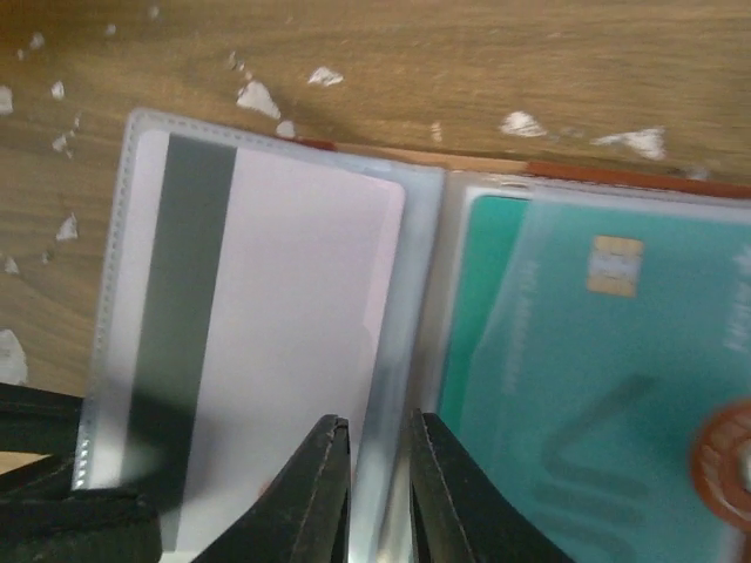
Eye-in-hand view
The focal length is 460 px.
Measured left/right from the fingertips, the teal credit card at pixel (x=593, y=357) sits 4.1 centimeters right.
